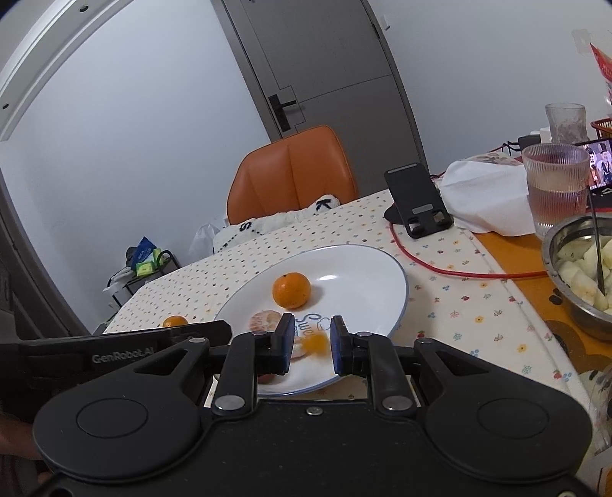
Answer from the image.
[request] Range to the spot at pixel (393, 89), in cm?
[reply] 148.9
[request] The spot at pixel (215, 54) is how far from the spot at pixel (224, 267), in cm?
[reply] 154.9
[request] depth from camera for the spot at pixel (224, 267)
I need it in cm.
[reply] 52.4
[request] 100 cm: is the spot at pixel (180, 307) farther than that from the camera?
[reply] Nope.
